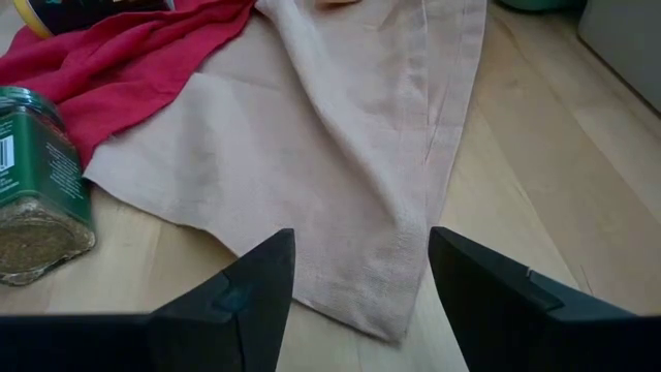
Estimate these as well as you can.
When handing tools across in bottom-to-top image order, which of the yellow cap @ <42, 29> or the green-capped jar passes over first? the green-capped jar
If someone wants the gripper to back off from the yellow cap @ <42, 29>, which way, left or right, should they move it in the camera's view? right
Which side edge of the image, right or left, would the green-capped jar reach if pushed sideways along the longest route out? right
When listing objects in order starting from the image's right edge, does the green-capped jar come before or after the gripper? after
Which way should the red cloth @ <111, 70> slide to reach the farther side edge of the photo, left or right? right
